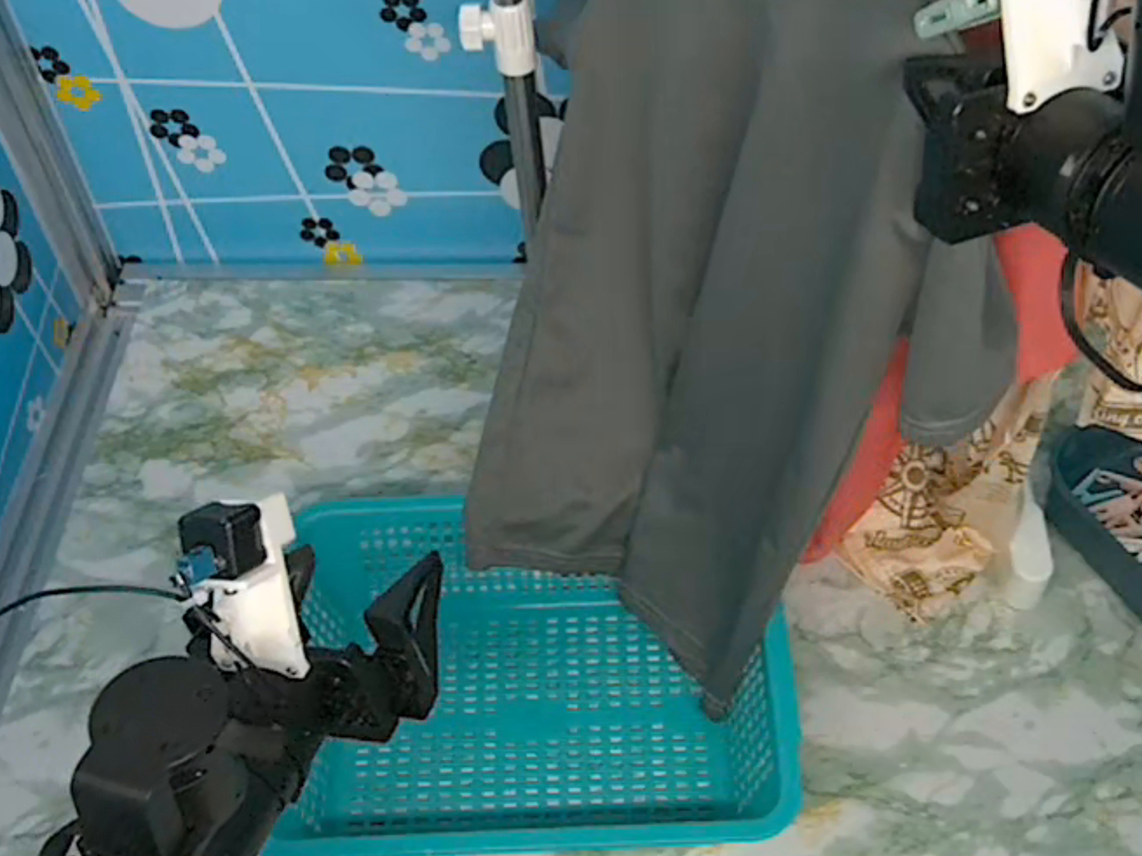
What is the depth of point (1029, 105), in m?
0.507
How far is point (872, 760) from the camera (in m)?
0.926
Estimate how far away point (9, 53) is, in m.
1.054
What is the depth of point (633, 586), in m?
0.959
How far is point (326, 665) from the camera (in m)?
0.630
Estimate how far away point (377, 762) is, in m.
0.924
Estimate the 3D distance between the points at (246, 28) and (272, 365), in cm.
29.2
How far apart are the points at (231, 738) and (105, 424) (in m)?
0.674
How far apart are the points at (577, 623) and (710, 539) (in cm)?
15.5
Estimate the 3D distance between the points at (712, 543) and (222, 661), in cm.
36.0
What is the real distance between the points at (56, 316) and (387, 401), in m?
0.346
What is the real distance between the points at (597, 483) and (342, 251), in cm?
45.2
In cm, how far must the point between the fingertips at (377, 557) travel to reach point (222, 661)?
10.6
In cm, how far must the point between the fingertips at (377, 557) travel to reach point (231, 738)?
20.4
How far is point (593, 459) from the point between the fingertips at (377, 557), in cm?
23.2
